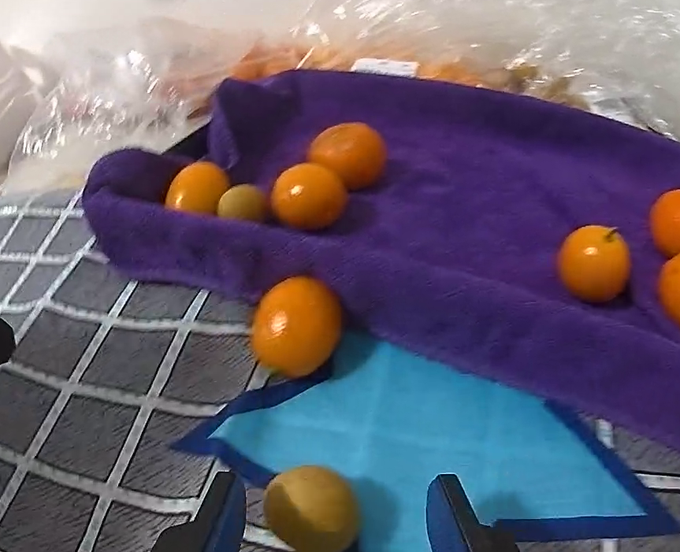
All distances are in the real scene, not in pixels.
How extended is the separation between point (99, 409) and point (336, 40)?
34.5 centimetres

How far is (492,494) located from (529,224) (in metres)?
0.14

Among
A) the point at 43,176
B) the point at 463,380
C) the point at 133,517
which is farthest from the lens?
the point at 43,176

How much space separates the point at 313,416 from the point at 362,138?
0.15 m

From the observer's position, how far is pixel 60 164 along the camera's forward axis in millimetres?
324

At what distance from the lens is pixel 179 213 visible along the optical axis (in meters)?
0.20

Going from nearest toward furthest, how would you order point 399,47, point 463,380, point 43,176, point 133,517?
point 133,517
point 463,380
point 43,176
point 399,47

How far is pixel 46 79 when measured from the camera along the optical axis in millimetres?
541

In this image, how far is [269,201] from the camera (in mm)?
235

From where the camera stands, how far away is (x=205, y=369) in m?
0.18

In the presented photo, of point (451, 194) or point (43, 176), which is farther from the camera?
point (43, 176)

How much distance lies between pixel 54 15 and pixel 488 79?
0.55m

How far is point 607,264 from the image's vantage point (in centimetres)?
17.3

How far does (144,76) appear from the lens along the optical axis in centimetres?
34.6

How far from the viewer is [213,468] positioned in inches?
5.60

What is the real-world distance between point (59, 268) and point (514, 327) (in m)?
0.23

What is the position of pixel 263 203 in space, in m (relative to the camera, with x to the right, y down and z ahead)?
(-0.037, -0.036, 0.234)

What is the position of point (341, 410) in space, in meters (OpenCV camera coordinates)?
(0.001, 0.046, 0.162)

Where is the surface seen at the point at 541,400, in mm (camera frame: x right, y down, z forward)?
(73, 42, 159)

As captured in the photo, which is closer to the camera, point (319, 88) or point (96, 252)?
point (96, 252)

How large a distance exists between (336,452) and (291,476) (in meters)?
0.03

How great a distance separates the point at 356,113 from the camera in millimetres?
333

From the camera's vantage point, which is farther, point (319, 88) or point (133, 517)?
point (319, 88)
